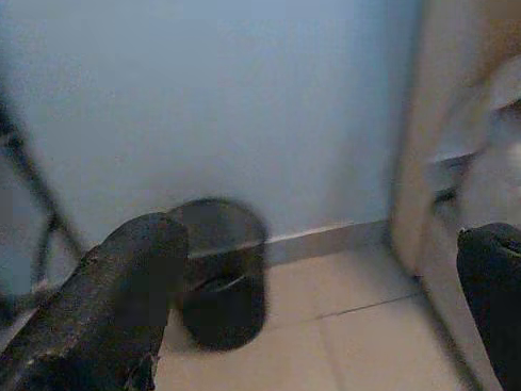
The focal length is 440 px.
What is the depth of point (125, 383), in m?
0.069
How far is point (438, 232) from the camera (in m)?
0.899
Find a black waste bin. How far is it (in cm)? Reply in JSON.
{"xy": [223, 302], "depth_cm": 86.5}
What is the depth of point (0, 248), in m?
0.890
